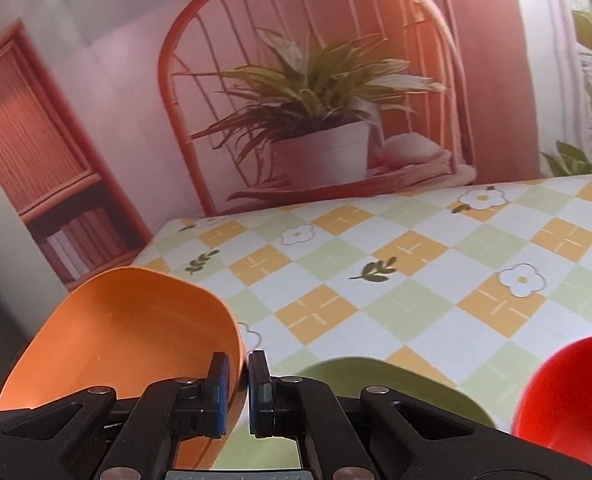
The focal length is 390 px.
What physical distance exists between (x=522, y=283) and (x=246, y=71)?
1.343ft

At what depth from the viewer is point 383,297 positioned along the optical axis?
0.335 meters

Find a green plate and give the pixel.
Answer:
(361,374)

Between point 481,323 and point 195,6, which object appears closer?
point 481,323

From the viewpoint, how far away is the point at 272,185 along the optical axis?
606mm

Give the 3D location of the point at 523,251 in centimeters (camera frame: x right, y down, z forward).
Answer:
(21.3, 0.6, 32.6)

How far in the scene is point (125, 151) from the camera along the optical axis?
0.557 meters

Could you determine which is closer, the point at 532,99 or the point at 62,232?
the point at 532,99

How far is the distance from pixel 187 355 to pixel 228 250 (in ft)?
1.011

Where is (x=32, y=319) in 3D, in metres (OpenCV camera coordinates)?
(-0.932, 0.275, 1.165)

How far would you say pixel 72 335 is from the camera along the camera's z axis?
18.9 cm

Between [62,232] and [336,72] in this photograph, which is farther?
[62,232]

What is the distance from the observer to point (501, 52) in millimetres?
448

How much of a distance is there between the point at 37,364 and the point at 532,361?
312mm

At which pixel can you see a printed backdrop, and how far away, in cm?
(309, 109), 52.9 cm

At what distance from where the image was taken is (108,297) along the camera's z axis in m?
0.197

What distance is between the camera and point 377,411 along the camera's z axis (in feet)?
0.262

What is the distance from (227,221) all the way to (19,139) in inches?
14.87

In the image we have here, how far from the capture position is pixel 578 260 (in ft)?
0.953
